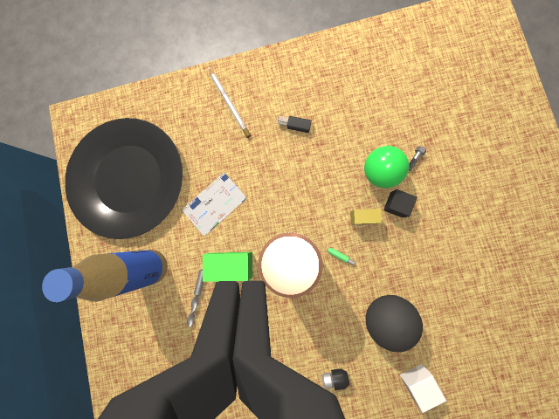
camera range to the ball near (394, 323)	32 centimeters.
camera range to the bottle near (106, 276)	29 centimeters.
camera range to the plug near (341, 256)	39 centimeters.
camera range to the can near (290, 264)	28 centimeters.
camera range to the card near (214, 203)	42 centimeters.
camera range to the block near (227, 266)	37 centimeters.
